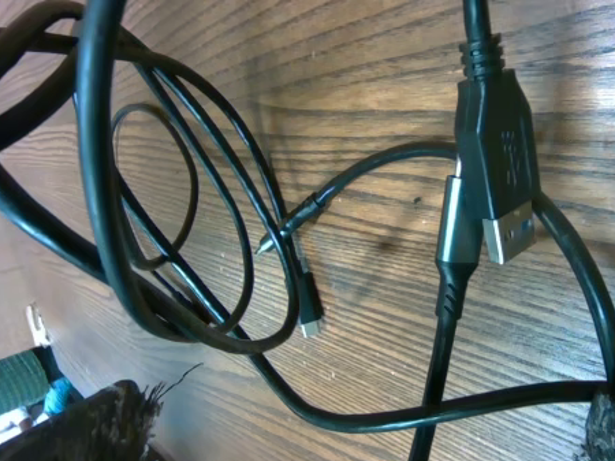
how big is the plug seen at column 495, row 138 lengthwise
4.4 centimetres

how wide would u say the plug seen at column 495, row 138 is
1.7 centimetres

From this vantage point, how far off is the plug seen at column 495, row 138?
8.9 centimetres

